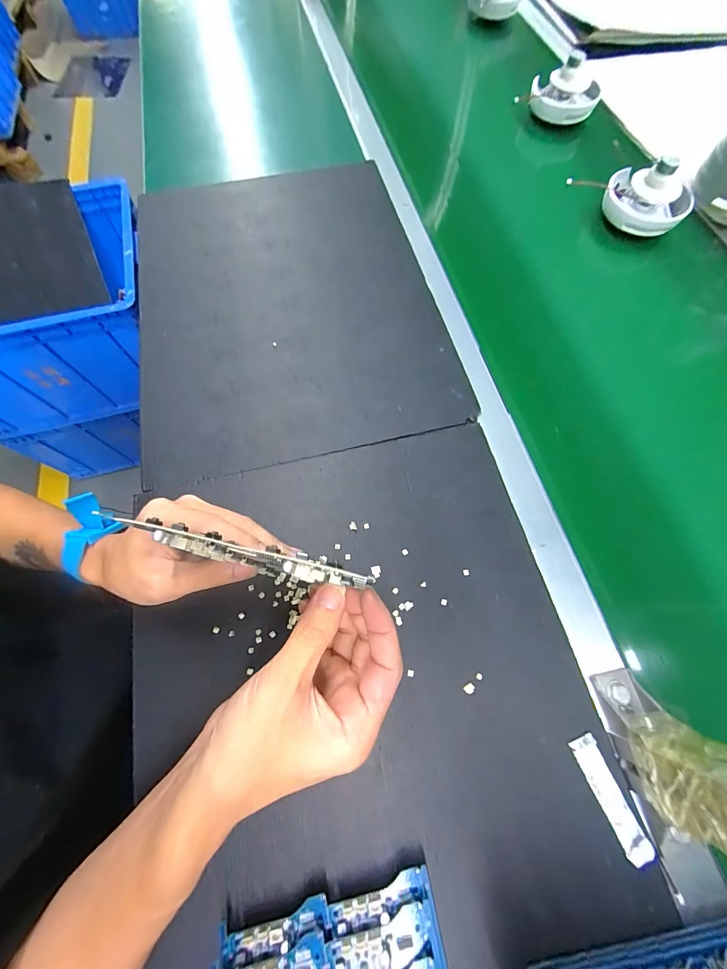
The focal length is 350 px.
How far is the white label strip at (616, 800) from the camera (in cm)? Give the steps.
Edge pixels: (580, 737), (646, 865)
Real span ~ 10.7 cm
Apparent span = sqrt((646 - 580)**2 + (865 - 737)**2) = 144 px
Distance = focal length * real span / apparent span = 350 * 10.7 / 144 = 26.0 cm
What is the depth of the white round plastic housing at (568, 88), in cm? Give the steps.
Edge pixels: (532, 116), (591, 77)
Real span ~ 11.8 cm
Apparent span = sqrt((591 - 532)**2 + (116 - 77)**2) = 71 px
Distance = focal length * real span / apparent span = 350 * 11.8 / 71 = 58.2 cm
